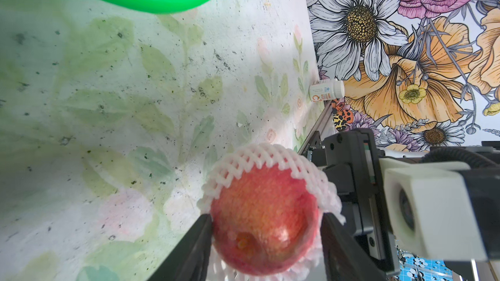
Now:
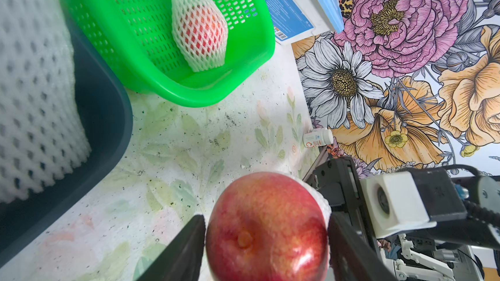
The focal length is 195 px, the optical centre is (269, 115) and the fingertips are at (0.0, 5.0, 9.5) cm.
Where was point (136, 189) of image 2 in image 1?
[59, 168]
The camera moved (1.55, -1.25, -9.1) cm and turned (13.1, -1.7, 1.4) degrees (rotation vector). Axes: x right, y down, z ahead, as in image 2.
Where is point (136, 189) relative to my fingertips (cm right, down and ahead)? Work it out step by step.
Same point in image 1: (59, 168)
Lens distortion: small
Corrected for the turn = (59, 168) rotated by (-13.1, 1.7, -1.4) degrees = (54, 223)
Parallax in x = 54 − 136 = -82 px
Pixels from centre = 54 − 269 = -215 px
Depth = (focal length × move right − pixels from centre × move ahead) / parallax = (195 × 1.55 − (-215) × (-9.1)) / (-82) = (302.25 − 1956.5) / (-82) = -1654.25 / (-82) = 20.2 cm
Right of the camera ≈ -13.8 cm
Down from the camera ≈ 7.1 cm
Offset = (right, down, depth) − fingertips = (-13.8, 7.1, 20.2) − (0.0, 5.0, 9.5) = (-13.8, 2.1, 10.7) cm
Between the fingers? no
